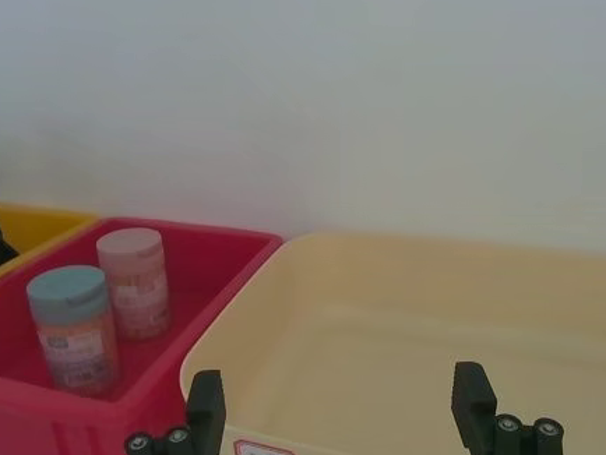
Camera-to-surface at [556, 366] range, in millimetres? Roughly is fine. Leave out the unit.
396
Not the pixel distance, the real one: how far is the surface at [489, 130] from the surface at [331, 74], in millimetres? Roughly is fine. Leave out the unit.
123
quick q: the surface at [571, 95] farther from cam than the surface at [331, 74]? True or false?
false
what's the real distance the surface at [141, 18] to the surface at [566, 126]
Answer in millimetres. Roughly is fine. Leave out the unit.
334
